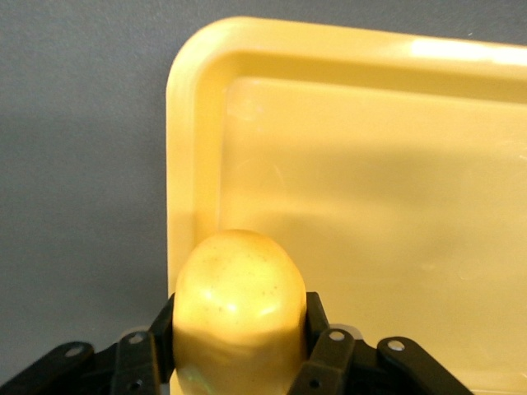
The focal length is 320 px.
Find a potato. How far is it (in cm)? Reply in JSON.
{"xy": [240, 302], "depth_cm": 11.4}
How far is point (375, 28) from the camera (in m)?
0.172
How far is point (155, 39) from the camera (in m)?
0.172
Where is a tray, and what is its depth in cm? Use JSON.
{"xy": [368, 148], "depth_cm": 19.0}
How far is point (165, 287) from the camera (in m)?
0.222
